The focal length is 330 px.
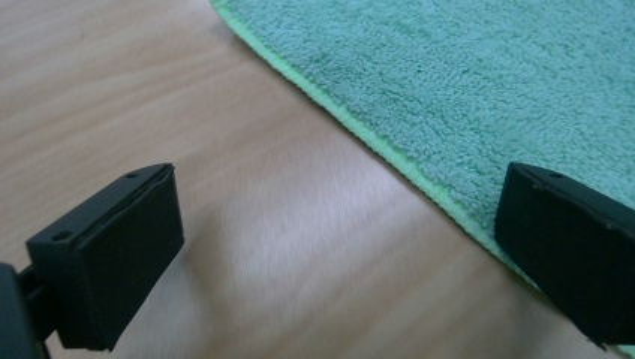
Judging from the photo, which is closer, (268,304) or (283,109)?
(268,304)

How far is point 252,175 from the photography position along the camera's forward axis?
0.109 m

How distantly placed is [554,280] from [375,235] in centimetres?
4.5

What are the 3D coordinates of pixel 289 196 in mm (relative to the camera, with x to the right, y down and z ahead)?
(-9, 5, 106)

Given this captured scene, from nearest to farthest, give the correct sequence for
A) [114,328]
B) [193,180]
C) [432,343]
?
[114,328]
[432,343]
[193,180]

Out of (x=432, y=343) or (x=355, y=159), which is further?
(x=355, y=159)

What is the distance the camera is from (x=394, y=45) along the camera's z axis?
128 millimetres

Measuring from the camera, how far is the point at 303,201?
10.5 centimetres

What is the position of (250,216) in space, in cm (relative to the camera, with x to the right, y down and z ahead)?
(-2.1, 1.2, 10.4)

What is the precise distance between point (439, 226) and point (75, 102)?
5.54 inches

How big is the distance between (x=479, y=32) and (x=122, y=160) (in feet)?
0.473

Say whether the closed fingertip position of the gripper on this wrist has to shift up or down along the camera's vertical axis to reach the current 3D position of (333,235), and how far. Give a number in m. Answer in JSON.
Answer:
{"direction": "down", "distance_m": 0.022}

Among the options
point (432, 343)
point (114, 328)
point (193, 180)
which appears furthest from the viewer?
point (193, 180)

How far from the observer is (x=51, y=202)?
0.357ft

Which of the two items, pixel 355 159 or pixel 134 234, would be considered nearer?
pixel 134 234

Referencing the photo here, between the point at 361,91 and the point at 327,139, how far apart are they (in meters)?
0.024

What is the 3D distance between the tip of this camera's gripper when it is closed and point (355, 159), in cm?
0.9

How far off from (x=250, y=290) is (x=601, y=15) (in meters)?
0.167

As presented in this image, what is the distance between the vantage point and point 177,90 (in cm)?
12.5

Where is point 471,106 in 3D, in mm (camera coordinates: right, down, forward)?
(55, -26, 116)

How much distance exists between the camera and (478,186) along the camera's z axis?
10.4 cm

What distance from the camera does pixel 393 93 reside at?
0.391ft

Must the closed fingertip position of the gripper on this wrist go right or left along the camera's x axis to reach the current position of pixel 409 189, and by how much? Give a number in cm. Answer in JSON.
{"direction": "right", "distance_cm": 2.5}

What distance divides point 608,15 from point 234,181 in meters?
0.158

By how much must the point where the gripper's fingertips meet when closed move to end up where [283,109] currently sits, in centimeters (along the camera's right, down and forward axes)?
(-1.7, -2.1, 1.1)

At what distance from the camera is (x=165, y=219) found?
79 mm

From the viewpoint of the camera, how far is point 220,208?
105 mm
